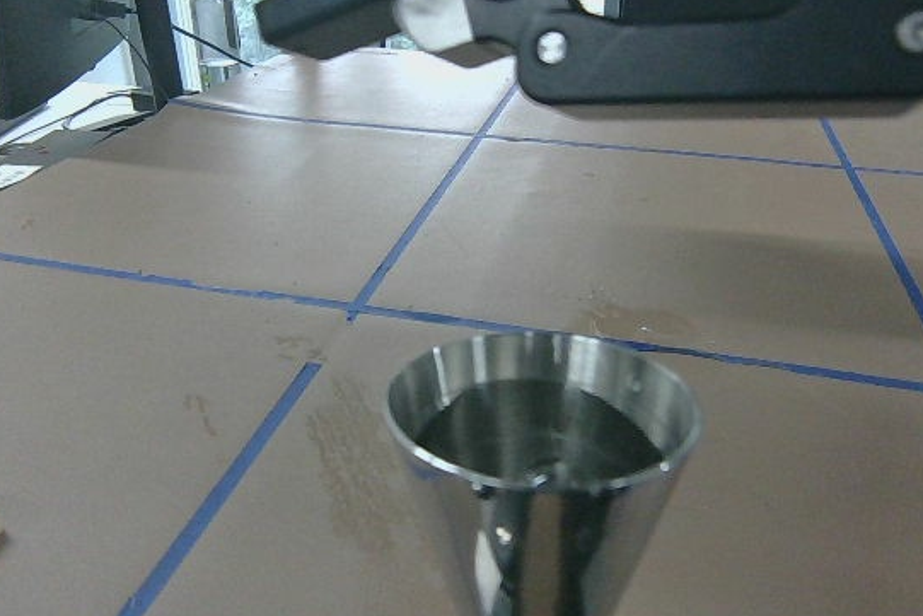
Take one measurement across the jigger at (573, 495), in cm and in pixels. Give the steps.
Actual size: about 4.3 cm
Edges: (413, 495), (667, 495)
Apparent size = 667 - 413 = 254 px
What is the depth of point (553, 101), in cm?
12.8
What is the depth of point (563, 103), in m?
0.128
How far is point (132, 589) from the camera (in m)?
0.349
